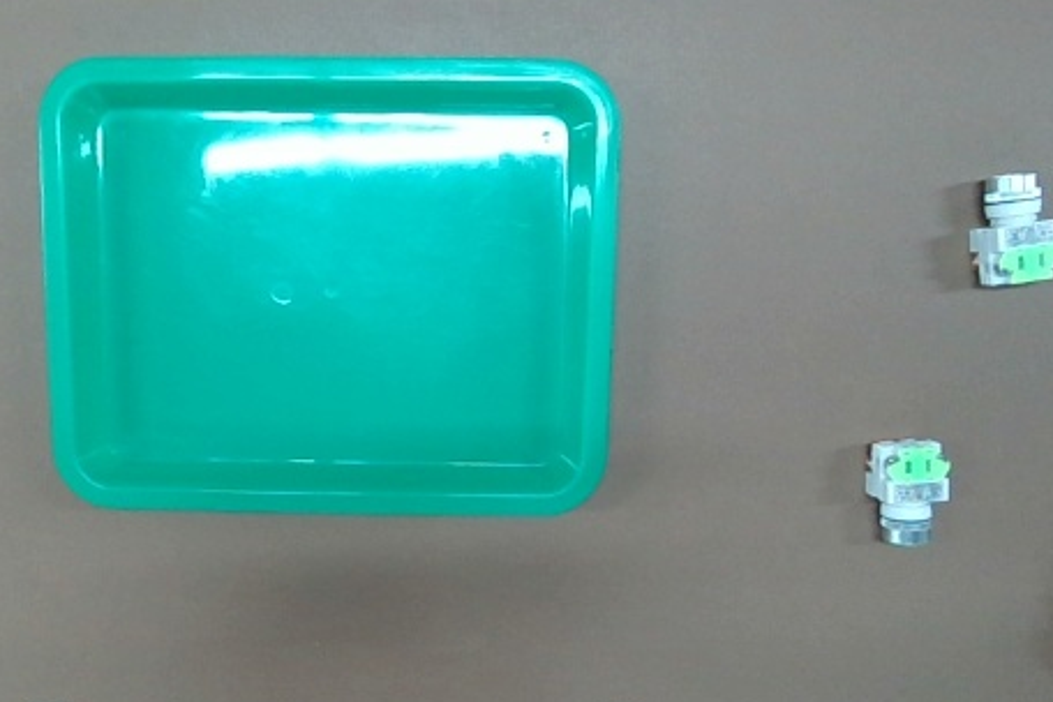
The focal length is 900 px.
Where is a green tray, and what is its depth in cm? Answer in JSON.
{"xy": [331, 287], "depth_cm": 54.5}
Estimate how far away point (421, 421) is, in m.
0.556
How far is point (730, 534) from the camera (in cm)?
56.2
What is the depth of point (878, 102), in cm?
52.4
